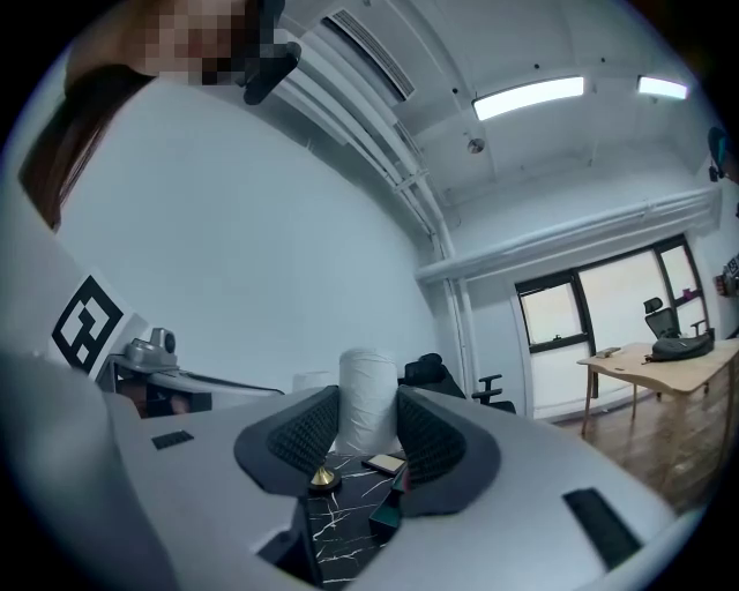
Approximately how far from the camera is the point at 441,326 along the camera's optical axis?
88.93 inches

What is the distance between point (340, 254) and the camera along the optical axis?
111.1cm

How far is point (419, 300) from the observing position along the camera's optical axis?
2.063 metres

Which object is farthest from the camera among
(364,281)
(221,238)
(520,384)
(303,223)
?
(520,384)

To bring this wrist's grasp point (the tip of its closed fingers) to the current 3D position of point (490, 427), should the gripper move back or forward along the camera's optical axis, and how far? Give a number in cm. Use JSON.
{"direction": "back", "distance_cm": 5.7}

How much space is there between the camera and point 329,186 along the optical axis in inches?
46.18

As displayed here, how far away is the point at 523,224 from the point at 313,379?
269.4cm

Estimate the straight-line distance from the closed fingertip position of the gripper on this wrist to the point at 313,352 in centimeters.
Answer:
76.2

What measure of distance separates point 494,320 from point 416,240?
1.572 metres

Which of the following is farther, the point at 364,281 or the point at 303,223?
the point at 364,281

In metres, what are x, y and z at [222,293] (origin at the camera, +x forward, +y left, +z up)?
(0.528, 0.543, 0.016)

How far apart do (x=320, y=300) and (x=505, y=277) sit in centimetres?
230.1

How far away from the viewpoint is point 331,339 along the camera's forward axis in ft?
2.968

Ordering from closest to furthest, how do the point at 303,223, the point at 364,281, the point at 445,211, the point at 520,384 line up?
the point at 303,223 < the point at 364,281 < the point at 520,384 < the point at 445,211

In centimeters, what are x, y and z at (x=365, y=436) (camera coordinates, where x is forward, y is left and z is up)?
(9.2, 0.2, -8.7)

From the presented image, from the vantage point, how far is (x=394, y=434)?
9.7 centimetres

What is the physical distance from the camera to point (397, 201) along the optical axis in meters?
2.270

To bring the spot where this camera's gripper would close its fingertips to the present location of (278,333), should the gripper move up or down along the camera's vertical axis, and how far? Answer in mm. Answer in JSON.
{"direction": "down", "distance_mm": 95}

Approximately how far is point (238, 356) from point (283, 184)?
936 mm

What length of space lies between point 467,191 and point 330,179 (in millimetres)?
2166

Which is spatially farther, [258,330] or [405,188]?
[405,188]

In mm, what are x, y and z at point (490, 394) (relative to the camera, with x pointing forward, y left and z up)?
(1095, -954, -758)

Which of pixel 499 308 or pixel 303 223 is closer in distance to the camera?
pixel 303 223

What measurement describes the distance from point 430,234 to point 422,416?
2563mm

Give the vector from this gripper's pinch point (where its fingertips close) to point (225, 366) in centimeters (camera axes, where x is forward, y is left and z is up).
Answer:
(37.4, 49.4, -18.7)

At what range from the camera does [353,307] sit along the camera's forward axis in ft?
3.634

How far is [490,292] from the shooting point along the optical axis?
2.007m
